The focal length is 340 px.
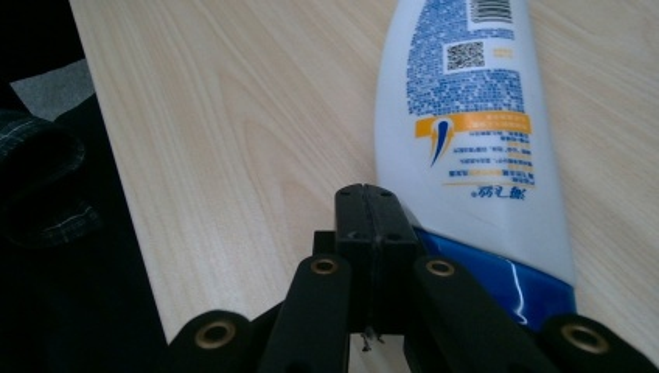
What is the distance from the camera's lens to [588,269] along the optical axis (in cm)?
11.4

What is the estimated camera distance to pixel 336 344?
5.0cm

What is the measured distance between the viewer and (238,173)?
156mm

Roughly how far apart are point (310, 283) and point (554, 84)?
0.150m

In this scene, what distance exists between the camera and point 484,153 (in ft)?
0.338

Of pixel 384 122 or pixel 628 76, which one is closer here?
pixel 384 122

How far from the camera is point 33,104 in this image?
1.118 m

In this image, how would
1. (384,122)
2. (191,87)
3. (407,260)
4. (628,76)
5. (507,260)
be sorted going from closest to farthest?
(407,260) < (507,260) < (384,122) < (628,76) < (191,87)

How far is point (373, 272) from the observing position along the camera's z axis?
7.6cm

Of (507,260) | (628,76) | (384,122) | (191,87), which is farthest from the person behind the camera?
(191,87)

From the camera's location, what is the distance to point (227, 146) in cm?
16.4

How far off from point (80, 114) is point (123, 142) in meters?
0.131

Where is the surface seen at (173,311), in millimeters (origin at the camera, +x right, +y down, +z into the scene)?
(-60, 49, 130)

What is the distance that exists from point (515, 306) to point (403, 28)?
114 mm

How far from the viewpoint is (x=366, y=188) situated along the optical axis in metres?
0.105

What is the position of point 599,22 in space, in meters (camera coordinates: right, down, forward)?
(0.131, -0.079, 0.163)

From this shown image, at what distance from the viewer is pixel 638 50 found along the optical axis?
0.152 metres

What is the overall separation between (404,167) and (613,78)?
11.5 centimetres

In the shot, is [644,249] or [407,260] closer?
[407,260]

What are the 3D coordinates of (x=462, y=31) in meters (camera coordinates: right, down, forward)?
(0.050, -0.057, 0.125)

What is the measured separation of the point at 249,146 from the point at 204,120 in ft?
0.108

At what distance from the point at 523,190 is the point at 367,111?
0.265ft

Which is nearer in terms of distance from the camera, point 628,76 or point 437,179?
point 437,179
